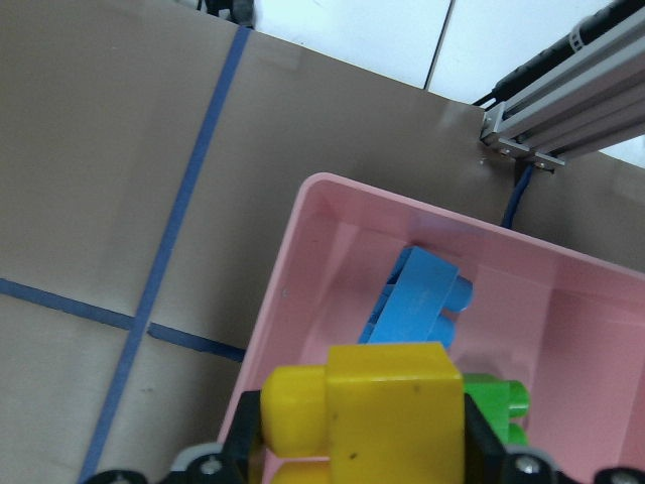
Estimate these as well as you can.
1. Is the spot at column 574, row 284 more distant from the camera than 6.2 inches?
Yep.
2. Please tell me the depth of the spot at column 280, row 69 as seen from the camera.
14.3 inches.
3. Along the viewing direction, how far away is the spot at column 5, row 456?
13.0 inches.
